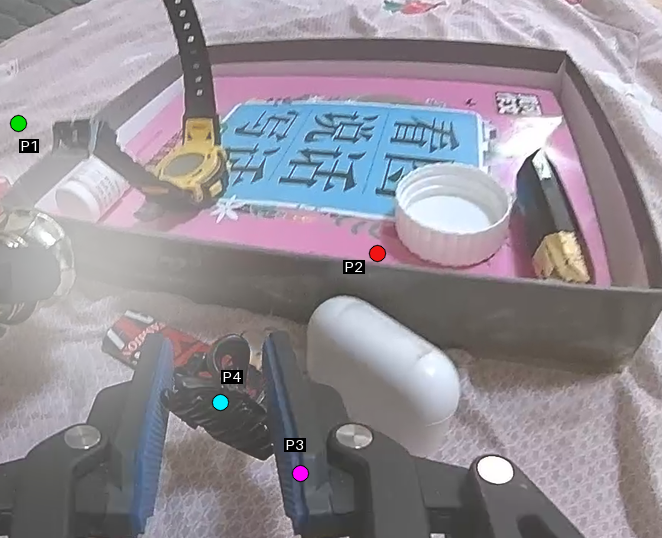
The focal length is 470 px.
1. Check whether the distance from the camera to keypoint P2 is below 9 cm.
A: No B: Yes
A
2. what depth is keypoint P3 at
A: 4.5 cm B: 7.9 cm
B
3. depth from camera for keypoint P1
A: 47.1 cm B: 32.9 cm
B
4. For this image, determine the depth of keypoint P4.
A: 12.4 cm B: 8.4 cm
A
